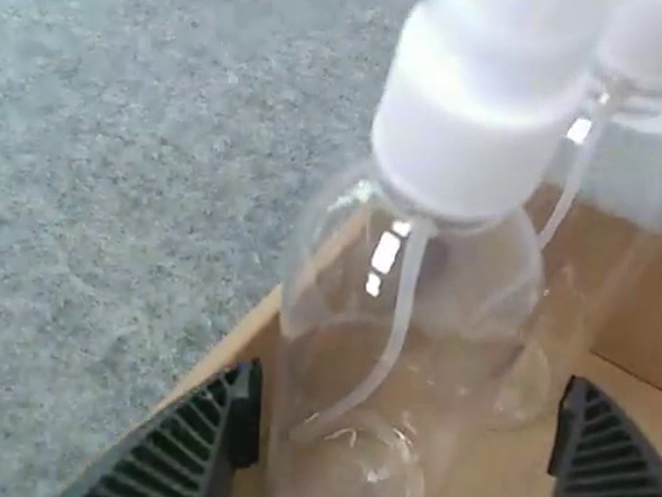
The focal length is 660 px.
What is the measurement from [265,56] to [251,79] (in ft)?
0.058

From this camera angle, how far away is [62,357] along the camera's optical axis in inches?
7.44

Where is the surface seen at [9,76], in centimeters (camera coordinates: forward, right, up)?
(26.1, -12.5, 6.7)

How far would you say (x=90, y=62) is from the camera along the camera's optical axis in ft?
0.896

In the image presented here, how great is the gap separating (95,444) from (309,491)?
0.188ft

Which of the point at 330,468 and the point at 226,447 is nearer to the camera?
the point at 226,447

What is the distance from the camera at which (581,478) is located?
9.5cm

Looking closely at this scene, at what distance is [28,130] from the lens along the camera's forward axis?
24.3 centimetres

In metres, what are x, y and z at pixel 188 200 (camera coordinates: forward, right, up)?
(0.232, -0.050, 0.017)

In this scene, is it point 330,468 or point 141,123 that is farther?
point 141,123

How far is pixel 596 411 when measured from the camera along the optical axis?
0.110 meters

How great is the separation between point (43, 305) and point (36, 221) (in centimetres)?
3.4

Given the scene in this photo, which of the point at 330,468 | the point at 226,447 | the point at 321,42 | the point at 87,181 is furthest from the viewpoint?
the point at 321,42

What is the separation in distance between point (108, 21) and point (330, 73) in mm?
100

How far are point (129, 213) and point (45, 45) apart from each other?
103mm

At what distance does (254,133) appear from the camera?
0.850 ft

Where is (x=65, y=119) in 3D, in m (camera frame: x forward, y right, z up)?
(0.250, -0.099, 0.048)

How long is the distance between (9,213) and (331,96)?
5.23 inches

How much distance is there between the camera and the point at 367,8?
1.071ft

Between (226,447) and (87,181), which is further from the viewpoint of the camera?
(87,181)

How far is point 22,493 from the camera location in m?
0.165

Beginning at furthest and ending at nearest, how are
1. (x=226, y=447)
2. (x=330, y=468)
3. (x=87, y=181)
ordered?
(x=87, y=181)
(x=330, y=468)
(x=226, y=447)

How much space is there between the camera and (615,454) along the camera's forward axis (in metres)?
0.099
